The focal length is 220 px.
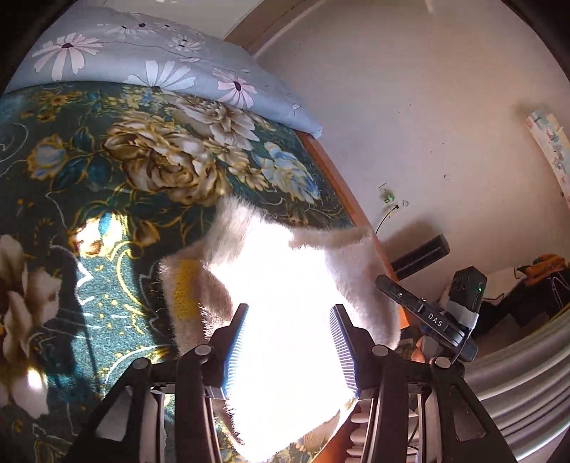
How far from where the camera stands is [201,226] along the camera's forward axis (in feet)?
0.832

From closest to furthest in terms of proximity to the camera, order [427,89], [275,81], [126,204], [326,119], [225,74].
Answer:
1. [126,204]
2. [225,74]
3. [275,81]
4. [427,89]
5. [326,119]

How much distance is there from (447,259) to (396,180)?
2.467 feet

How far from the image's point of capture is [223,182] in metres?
0.322

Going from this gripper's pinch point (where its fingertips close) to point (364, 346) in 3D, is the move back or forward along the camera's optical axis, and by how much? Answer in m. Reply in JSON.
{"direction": "back", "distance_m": 0.047}

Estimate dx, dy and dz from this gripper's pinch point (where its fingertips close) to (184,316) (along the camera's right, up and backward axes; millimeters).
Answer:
(-78, -16, -15)

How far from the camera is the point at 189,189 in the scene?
26.7 cm

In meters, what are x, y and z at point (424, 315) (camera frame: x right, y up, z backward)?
(0.173, -0.084, -0.228)

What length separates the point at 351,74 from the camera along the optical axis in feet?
5.139

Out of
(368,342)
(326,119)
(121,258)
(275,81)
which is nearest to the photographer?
(368,342)

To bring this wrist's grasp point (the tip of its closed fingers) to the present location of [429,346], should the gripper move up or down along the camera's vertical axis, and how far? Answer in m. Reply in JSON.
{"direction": "down", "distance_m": 0.105}

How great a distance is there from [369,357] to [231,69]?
723 millimetres

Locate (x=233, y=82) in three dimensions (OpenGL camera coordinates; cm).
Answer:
(-13.5, 41.1, -41.1)

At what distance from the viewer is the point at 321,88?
1.782 m

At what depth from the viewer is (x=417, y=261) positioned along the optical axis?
1.255m

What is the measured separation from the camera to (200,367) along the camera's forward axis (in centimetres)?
6.6

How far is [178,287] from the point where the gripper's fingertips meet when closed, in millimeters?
86

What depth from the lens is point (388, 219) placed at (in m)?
1.610

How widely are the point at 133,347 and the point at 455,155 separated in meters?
1.966

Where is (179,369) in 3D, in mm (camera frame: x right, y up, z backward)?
(-39, -43, -63)

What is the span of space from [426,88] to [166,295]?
7.168 ft

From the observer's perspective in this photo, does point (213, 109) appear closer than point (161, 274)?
No

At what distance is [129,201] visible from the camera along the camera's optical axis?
0.194 m

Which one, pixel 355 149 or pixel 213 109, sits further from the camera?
pixel 355 149

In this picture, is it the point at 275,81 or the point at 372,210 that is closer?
the point at 275,81

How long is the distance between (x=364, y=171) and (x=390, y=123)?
1.653 feet

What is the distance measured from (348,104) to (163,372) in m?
2.189
